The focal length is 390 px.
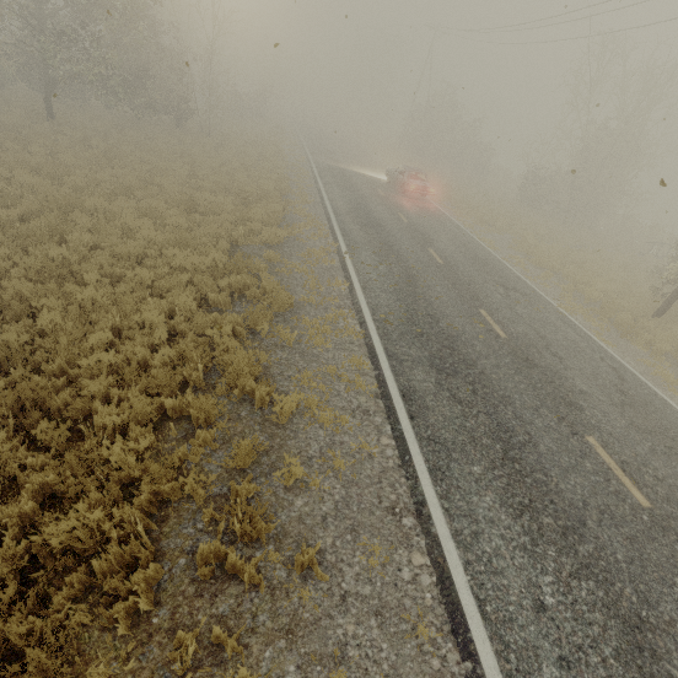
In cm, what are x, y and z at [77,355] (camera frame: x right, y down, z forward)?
(-444, 29, 668)

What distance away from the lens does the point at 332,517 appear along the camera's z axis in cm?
520

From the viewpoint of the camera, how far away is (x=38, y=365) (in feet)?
21.9

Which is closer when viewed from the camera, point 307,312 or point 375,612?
point 375,612

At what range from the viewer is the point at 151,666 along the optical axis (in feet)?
11.7

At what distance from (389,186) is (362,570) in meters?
24.8

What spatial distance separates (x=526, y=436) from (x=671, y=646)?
322cm

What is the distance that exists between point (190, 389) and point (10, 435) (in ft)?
7.83

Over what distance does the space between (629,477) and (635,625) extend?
9.20ft

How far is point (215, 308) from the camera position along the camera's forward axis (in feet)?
30.3

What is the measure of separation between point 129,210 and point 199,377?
7.92 meters

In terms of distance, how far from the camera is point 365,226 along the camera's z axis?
1666cm

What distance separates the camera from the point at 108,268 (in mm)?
9332

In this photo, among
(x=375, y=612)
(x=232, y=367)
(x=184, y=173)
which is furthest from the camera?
(x=184, y=173)

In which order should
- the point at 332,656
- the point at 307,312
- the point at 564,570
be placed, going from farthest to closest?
the point at 307,312 → the point at 564,570 → the point at 332,656

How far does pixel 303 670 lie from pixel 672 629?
4.39 meters

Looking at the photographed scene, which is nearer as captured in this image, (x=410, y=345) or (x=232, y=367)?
(x=232, y=367)

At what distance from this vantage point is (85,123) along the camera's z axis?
2230cm

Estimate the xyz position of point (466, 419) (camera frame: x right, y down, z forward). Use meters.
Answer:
(2.34, 1.49, 7.19)

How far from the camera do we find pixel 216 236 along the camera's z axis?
1256cm

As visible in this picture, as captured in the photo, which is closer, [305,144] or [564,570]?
[564,570]

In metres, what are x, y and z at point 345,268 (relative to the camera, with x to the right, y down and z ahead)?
(0.21, -2.23, 12.58)
